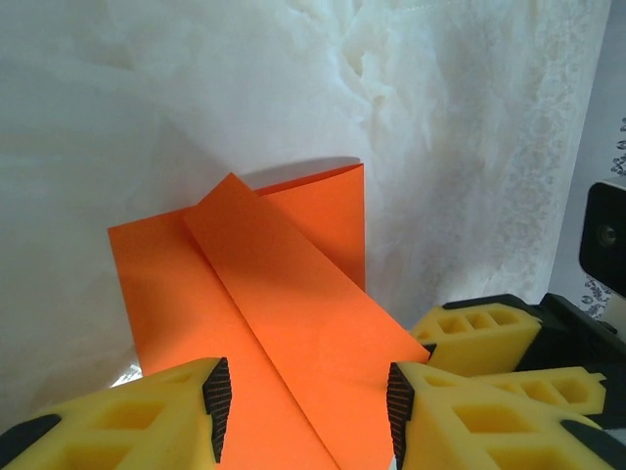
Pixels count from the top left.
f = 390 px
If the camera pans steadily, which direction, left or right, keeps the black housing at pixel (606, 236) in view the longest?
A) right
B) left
A
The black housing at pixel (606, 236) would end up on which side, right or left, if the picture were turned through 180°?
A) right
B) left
B
